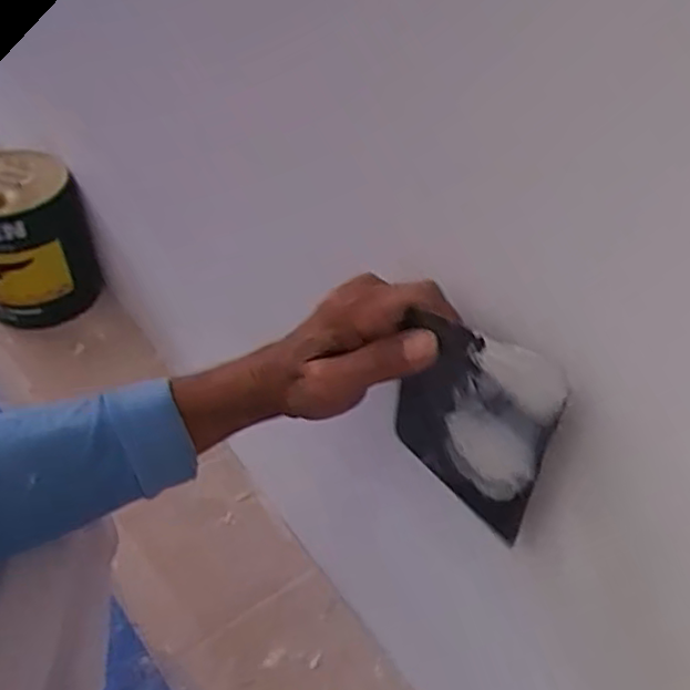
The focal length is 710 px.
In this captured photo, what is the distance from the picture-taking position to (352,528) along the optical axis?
86.8 centimetres

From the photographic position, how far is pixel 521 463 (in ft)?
1.228

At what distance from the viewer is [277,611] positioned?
817 mm

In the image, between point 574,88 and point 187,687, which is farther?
point 187,687

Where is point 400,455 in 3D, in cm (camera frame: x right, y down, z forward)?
(6.7, 13.4, 85.3)

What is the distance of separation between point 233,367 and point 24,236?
0.697 meters

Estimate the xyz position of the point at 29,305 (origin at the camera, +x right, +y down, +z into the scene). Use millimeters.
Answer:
(-479, -60, 1102)

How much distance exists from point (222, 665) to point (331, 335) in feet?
1.746

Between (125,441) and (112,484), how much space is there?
0.103 ft

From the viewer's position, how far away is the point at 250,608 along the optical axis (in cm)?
81.6

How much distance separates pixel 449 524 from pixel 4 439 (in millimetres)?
532

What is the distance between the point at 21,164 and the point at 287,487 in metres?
0.627

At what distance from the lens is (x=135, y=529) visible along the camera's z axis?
2.966 ft

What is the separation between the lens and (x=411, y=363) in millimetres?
378

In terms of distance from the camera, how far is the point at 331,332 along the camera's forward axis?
0.389 meters

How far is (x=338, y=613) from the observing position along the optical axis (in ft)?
2.705

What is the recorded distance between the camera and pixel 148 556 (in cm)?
87.0

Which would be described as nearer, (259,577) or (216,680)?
(216,680)

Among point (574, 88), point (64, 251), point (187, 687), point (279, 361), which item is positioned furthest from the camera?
point (64, 251)

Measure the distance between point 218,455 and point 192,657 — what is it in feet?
0.852

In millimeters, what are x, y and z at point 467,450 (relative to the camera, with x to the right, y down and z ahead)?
(71, 61, 406)

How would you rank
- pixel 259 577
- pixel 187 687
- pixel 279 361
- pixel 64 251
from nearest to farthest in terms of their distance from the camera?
pixel 279 361 → pixel 187 687 → pixel 259 577 → pixel 64 251

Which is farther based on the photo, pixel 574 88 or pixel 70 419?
pixel 70 419
